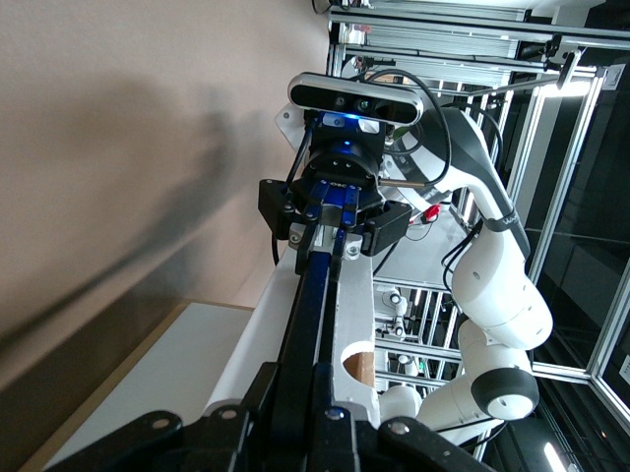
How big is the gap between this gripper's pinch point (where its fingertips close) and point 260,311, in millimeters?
58

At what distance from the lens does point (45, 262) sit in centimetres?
21.4

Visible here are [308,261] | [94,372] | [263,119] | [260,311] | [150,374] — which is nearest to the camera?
[260,311]

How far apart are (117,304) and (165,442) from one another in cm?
21.4

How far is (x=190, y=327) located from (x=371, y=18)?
1098 millimetres

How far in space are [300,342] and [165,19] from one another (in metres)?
0.280

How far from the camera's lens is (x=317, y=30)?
101.7cm

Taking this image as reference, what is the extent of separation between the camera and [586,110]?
165.0cm

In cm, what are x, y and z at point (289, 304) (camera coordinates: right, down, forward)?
(-1.6, 3.7, 22.2)

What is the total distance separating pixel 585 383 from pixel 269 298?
1581mm

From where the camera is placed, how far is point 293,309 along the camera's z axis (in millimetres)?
198

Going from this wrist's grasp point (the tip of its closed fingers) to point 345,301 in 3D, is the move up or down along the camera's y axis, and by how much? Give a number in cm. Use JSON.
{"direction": "up", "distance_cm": 2.5}

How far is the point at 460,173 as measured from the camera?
483 mm

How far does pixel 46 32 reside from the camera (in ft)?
0.638

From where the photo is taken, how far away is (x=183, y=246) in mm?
388

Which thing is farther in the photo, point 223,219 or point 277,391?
point 223,219

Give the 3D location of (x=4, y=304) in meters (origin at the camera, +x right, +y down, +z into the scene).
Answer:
(-0.159, 0.032, 0.192)

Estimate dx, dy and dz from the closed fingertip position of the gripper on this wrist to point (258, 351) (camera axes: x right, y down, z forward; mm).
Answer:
(-18, -9, 18)

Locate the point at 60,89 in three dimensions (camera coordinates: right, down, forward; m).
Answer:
(-0.141, -0.083, 0.207)

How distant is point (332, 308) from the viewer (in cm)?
20.2

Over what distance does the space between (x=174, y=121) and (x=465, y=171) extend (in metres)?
0.347

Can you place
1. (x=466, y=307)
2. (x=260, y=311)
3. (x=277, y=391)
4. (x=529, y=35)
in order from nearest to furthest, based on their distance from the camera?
(x=277, y=391) < (x=260, y=311) < (x=466, y=307) < (x=529, y=35)

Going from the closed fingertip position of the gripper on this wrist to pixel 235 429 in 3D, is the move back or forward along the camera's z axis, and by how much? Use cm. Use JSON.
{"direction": "back", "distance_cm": 5.7}

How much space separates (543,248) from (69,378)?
201.9 centimetres

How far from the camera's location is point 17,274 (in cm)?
19.6

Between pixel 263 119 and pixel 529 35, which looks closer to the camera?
pixel 263 119
